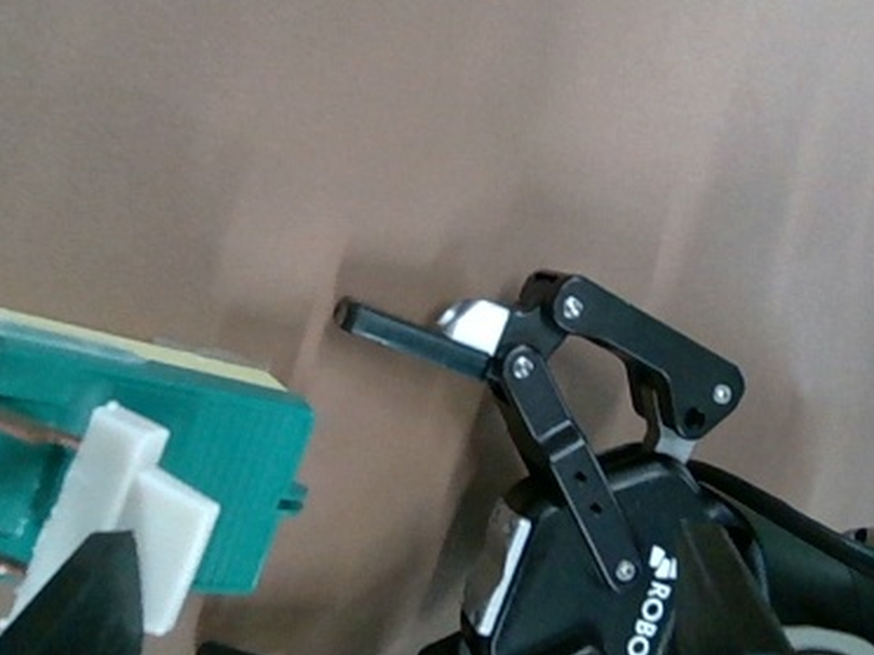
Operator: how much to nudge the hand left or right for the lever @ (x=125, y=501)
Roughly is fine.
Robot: 2in left
